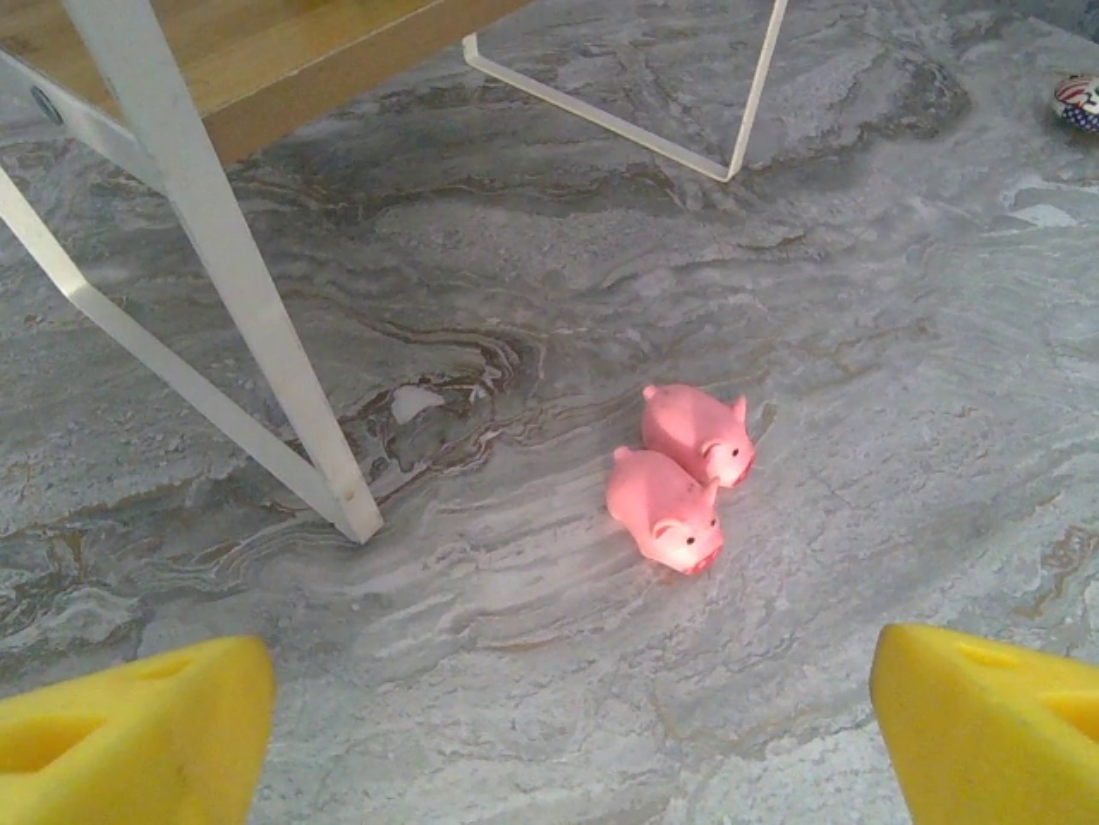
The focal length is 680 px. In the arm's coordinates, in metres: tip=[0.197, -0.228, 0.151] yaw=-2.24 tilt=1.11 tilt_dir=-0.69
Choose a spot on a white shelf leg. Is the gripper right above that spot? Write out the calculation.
White shelf leg: at (121, 30)
Spot straight below the gripper: (542, 812)
Offset right in the image ≈ -0.072 m
Offset up in the image ≈ 0.080 m
Image right, in the arm's axes = (cos(yaw), sin(yaw)) = (cos(-2.24), sin(-2.24)) = (-0.620, -0.784)
Image up, in the arm's axes = (-sin(yaw), cos(yaw)) = (0.784, -0.620)
Move = offset right * image right + offset up * image up = -0.072 * (-0.620, -0.784) + 0.080 * (0.784, -0.620) = (0.107, 0.007) m
New position = tip + move = (0.197, -0.228) + (0.107, 0.007) = (0.304, -0.221) m
Length of the move = sqrt(0.107^2 + 0.007^2) = 0.107 m
Lined up (within 0.02 m)? 0.107 >= 0.02, so no
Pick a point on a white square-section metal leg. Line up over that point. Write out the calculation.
White square-section metal leg: at (723, 172)
Spot straight below the gripper: (542, 812)
Offset right in the image ≈ 0.096 m
Offset up in the image ≈ 0.318 m
Image right, in the arm's axes = (cos(yaw), sin(yaw)) = (cos(-2.24), sin(-2.24)) = (-0.620, -0.784)
Image up, in the arm's axes = (-sin(yaw), cos(yaw)) = (0.784, -0.620)
Move = offset right * image right + offset up * image up = 0.096 * (-0.620, -0.784) + 0.318 * (0.784, -0.620) = (0.190, -0.272) m
New position = tip + move = (0.197, -0.228) + (0.190, -0.272) = (0.387, -0.500) m
Length of the move = sqrt(0.190^2 + (-0.272)^2) = 0.332 m
Lined up already (within 0.02 m)? 0.332 >= 0.02, so no
